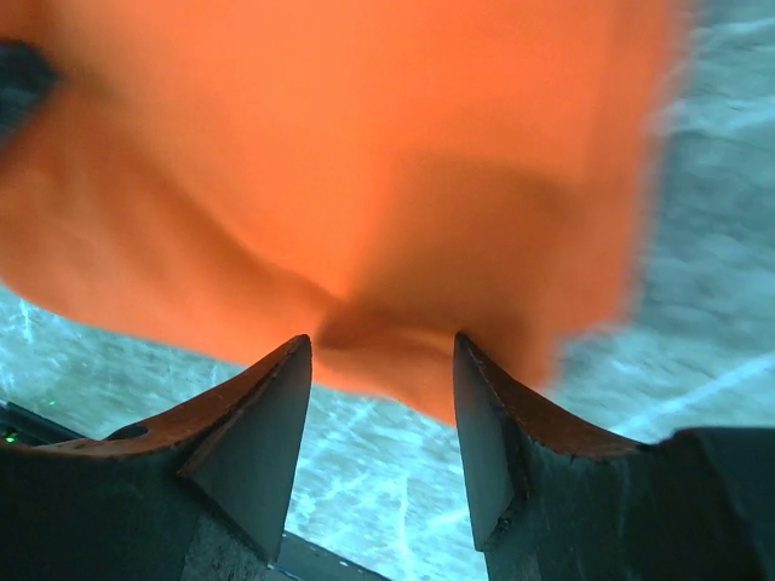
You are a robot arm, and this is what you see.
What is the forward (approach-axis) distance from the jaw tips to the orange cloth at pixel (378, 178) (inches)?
1.4 in

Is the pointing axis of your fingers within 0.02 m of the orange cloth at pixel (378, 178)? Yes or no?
no

